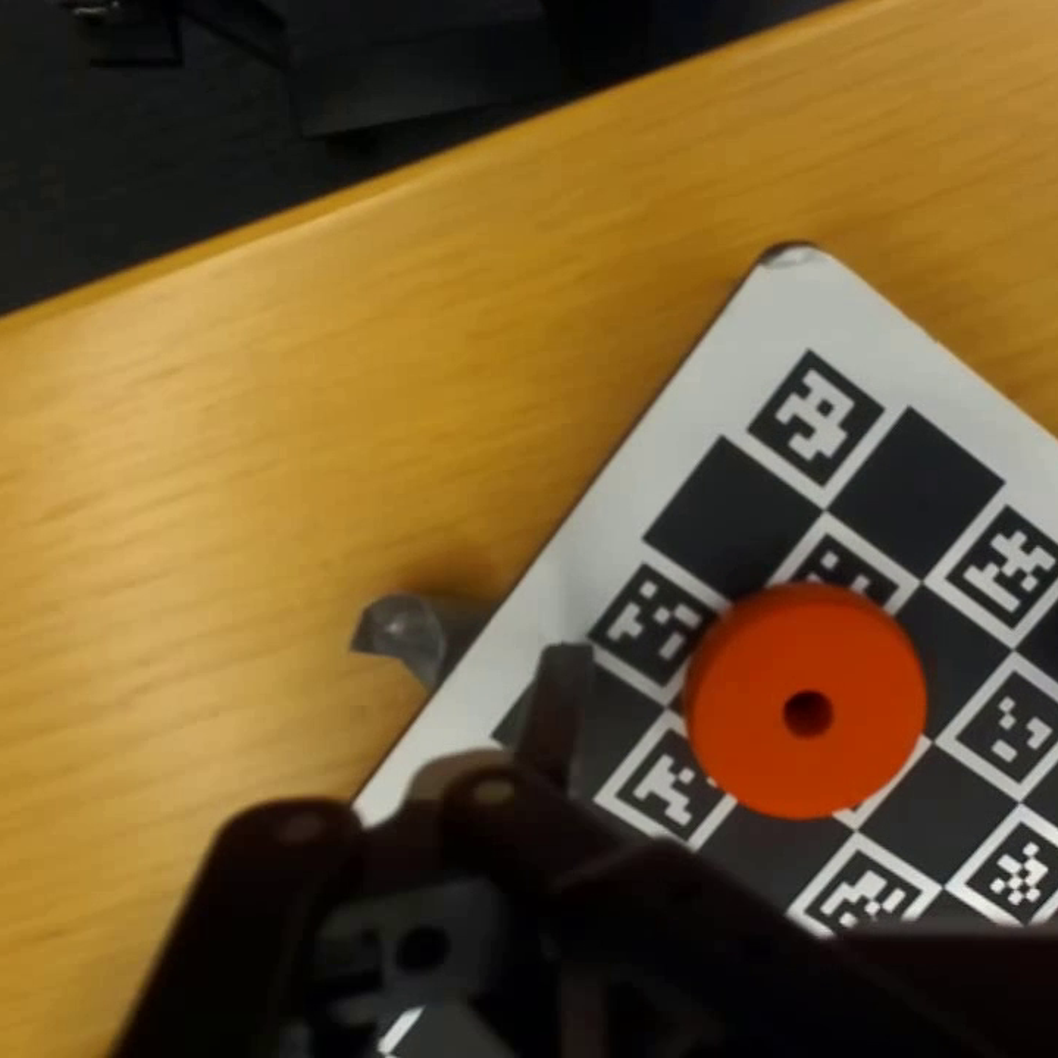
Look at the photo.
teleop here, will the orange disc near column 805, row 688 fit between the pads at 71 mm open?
Yes.
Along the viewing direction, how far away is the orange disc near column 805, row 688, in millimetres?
160 mm from the camera.
